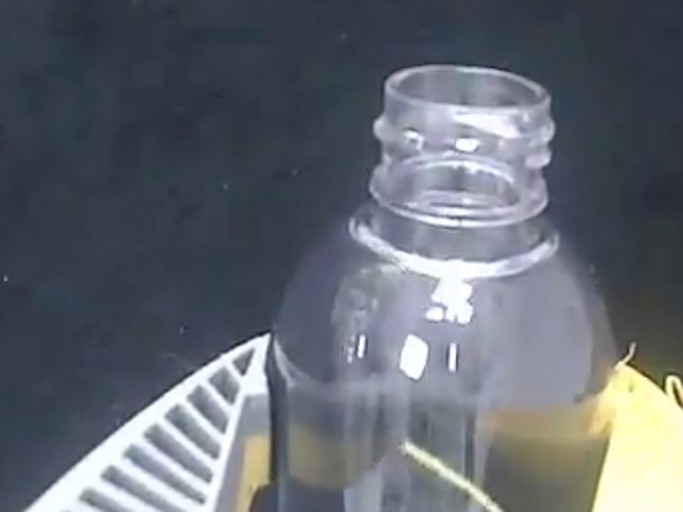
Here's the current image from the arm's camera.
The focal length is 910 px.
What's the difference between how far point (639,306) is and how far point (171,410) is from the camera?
Around 0.066 metres

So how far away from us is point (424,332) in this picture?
Around 0.107 metres

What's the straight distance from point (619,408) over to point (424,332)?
Around 0.029 metres

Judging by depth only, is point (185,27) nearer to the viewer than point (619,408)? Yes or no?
No

